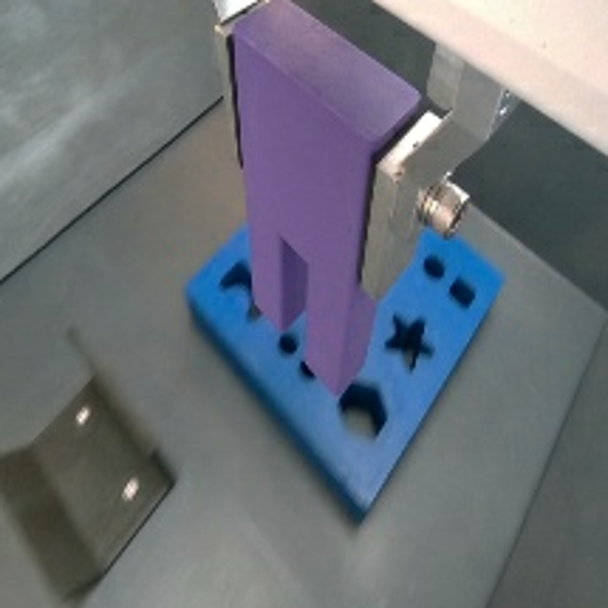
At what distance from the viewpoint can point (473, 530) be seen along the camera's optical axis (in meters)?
0.396

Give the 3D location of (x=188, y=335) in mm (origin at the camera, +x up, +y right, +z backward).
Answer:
(-24, -122, -464)

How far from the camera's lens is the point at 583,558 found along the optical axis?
1.134 feet

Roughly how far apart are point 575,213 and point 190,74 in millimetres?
483

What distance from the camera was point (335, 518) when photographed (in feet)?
1.299

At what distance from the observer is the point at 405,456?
0.421 metres

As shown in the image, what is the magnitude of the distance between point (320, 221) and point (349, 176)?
2.0cm

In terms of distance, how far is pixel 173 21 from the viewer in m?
0.568

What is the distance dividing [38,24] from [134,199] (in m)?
0.179

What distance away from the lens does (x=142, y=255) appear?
1.645ft

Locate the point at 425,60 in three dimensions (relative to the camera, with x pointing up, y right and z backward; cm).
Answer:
(21.2, 14.1, -50.7)

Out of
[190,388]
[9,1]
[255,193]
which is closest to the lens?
[255,193]

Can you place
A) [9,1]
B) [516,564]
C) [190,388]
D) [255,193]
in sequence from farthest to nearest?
[9,1], [190,388], [516,564], [255,193]

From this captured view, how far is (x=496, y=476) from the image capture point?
1.363ft

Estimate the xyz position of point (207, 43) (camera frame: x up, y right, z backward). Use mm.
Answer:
(269, -133, -594)

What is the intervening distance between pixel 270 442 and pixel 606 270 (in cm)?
38.0

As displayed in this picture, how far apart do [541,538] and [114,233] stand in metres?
0.492

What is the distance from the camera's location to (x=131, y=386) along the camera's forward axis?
439mm

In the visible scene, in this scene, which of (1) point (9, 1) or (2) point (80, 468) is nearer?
(2) point (80, 468)

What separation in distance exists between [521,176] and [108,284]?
470 mm

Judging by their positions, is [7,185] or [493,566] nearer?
[493,566]

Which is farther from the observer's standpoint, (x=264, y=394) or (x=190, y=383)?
(x=190, y=383)

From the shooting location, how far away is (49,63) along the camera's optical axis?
494 mm
